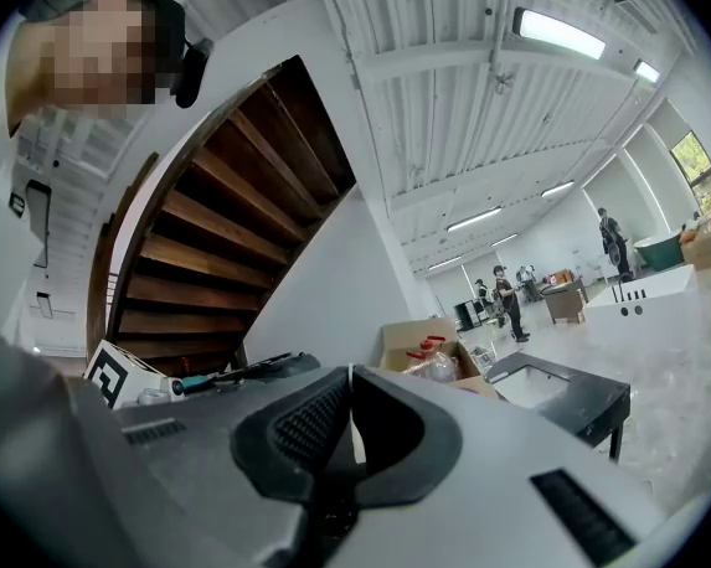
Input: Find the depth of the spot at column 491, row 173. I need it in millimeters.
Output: 2111 millimeters
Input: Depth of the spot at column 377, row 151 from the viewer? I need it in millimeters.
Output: 1302 millimeters
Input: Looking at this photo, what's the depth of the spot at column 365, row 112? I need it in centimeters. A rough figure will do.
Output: 95 centimeters
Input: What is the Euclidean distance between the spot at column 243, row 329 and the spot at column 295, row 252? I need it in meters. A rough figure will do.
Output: 0.97 meters
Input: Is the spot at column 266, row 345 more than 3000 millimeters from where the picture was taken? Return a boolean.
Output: False
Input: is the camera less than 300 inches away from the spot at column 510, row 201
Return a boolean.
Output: True
